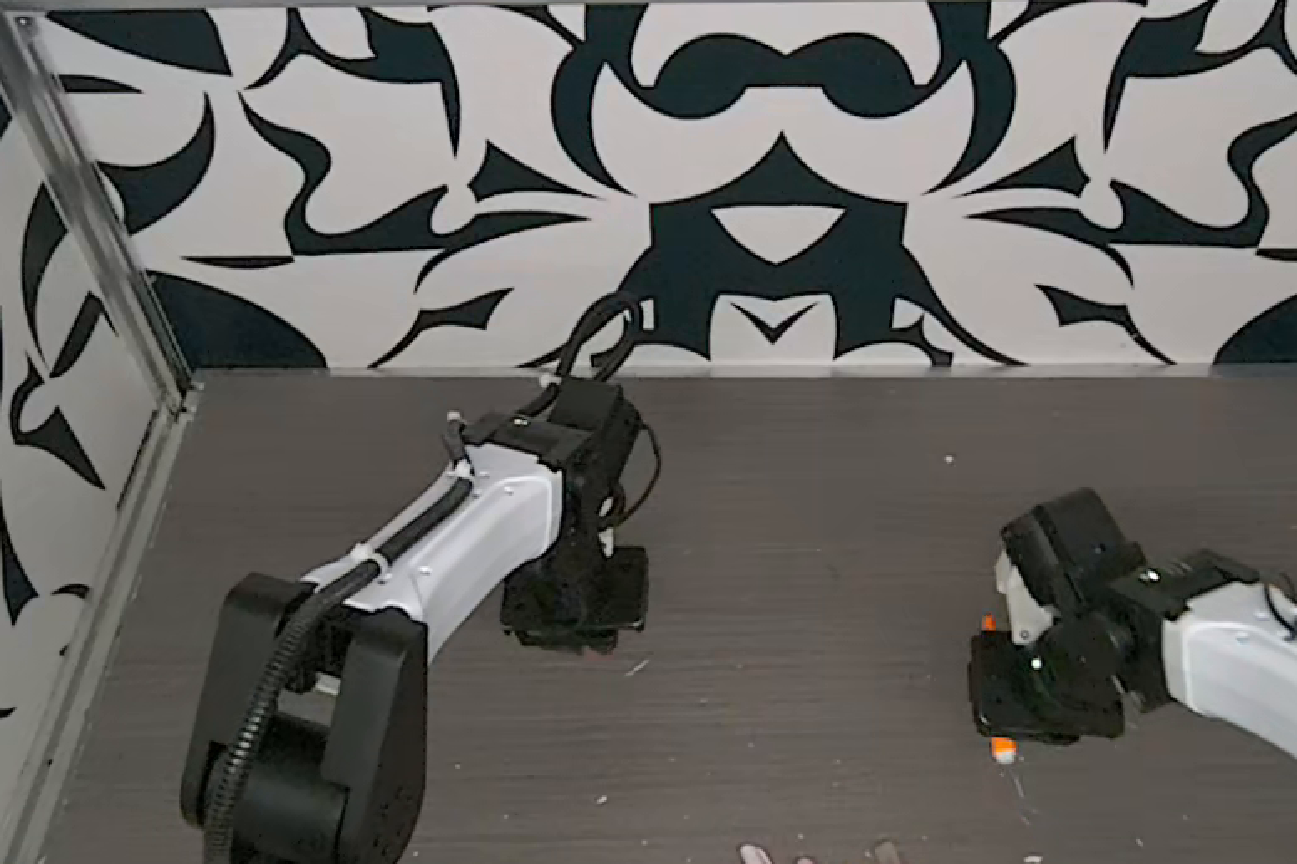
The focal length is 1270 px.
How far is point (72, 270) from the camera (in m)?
1.122
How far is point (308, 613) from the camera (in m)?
0.584
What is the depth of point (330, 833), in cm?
55.3
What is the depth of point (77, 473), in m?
1.125
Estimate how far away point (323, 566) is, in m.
0.597
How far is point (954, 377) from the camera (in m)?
1.280
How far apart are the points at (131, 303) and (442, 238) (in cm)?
29.6
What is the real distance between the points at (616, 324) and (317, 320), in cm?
28.8
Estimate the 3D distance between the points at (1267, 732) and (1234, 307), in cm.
71.8
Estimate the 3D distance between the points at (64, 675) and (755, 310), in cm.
69.5
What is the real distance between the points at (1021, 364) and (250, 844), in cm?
91.5
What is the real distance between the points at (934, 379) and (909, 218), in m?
0.186
